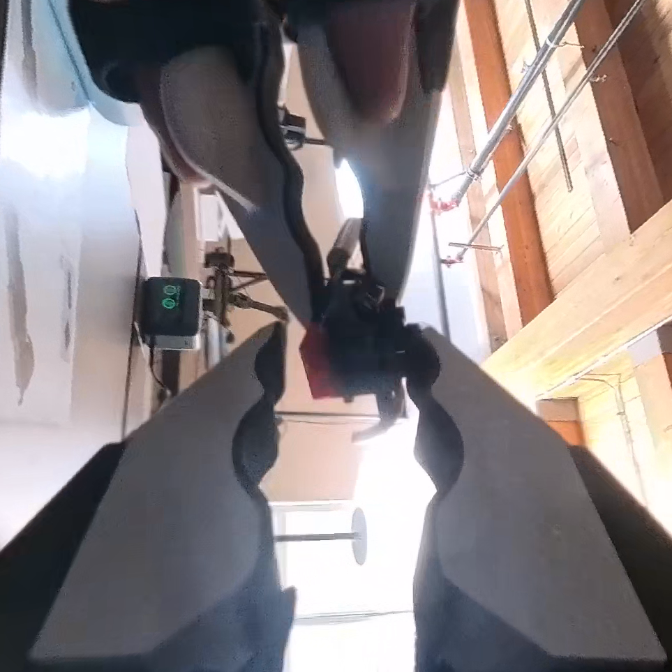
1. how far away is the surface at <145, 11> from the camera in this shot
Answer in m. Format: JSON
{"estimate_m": 0.132}
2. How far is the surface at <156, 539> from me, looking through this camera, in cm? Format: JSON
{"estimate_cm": 7.5}
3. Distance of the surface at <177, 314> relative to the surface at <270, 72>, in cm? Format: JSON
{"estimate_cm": 49.5}
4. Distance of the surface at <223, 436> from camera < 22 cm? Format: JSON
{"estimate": true}
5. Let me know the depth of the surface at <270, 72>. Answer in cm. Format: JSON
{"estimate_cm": 16.2}
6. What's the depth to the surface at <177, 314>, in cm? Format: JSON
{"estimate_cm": 62.9}
